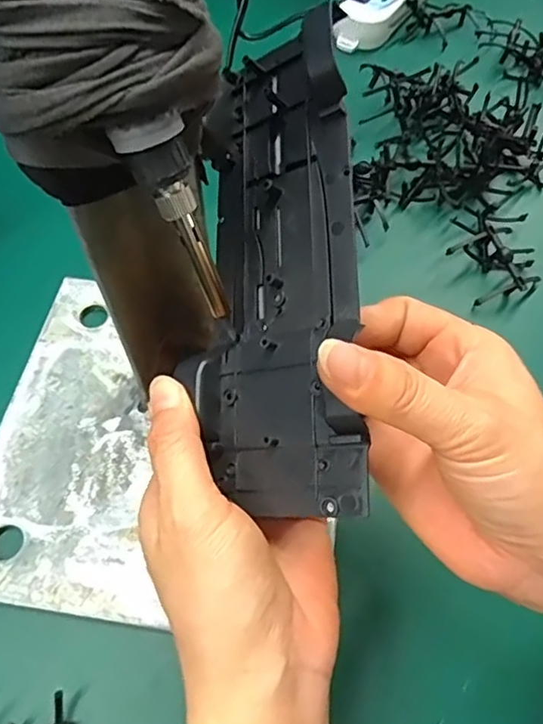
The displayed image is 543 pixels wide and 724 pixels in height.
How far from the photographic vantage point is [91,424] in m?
0.344

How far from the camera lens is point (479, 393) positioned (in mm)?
199

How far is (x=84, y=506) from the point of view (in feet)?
1.047

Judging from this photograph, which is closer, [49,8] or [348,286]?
[49,8]

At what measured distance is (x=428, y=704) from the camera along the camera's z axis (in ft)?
0.929

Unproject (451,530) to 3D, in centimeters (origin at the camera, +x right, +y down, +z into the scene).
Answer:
(6.4, 6.0, 20.9)

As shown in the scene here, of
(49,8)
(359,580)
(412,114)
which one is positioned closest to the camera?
(49,8)

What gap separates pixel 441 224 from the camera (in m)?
0.437

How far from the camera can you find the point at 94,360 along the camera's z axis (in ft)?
1.193

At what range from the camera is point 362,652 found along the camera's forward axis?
0.292 m

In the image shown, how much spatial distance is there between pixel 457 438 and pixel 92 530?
0.692ft

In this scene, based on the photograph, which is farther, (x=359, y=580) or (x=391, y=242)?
(x=391, y=242)

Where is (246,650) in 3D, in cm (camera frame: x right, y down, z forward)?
(-0.8, 9.0, 18.8)

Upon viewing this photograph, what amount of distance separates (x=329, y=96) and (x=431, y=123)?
286mm

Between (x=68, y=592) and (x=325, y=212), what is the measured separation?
8.78 inches

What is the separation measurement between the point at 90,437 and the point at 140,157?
0.651ft

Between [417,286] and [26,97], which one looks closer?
[26,97]

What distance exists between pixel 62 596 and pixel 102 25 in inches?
10.10

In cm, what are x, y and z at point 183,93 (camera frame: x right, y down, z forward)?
(-2.7, -8.3, 18.0)

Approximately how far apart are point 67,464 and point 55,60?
0.743 ft

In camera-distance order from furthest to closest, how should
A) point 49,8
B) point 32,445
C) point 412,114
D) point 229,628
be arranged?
point 412,114
point 32,445
point 229,628
point 49,8

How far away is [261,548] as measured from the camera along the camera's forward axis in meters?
0.197

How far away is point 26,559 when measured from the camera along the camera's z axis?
0.307 meters
